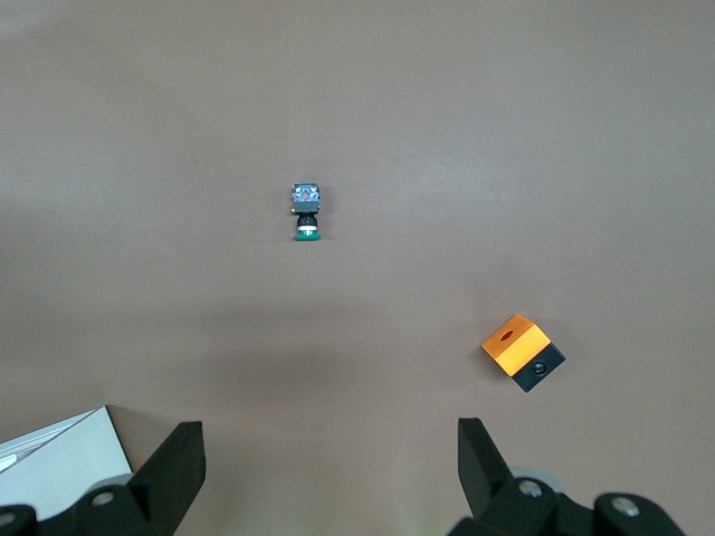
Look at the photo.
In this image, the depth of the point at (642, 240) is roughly 626 mm.
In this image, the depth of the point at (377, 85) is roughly 617 mm.
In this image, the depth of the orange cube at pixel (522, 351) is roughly 571 mm.
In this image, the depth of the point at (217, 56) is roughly 619 mm.
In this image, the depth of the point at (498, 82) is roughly 611 mm.
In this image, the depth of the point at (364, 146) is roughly 626 mm.
